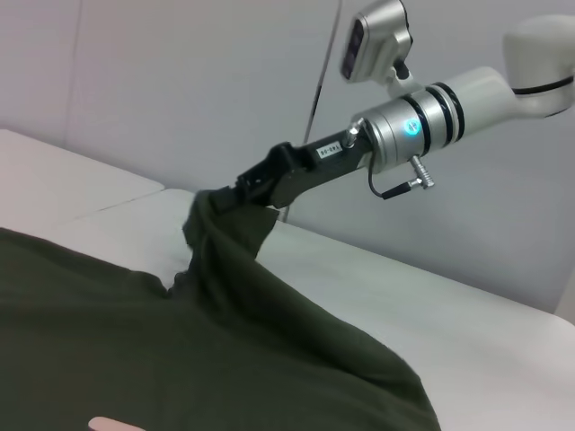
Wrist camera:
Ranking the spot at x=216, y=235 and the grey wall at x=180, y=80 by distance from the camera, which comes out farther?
The grey wall at x=180, y=80

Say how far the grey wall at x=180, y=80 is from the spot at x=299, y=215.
About 26.8 centimetres

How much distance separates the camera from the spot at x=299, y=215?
About 80.9 centimetres

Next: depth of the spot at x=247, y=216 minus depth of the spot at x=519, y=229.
About -22.7 centimetres

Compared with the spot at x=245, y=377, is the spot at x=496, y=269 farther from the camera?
Yes

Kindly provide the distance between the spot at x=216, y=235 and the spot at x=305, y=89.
About 35.8 centimetres

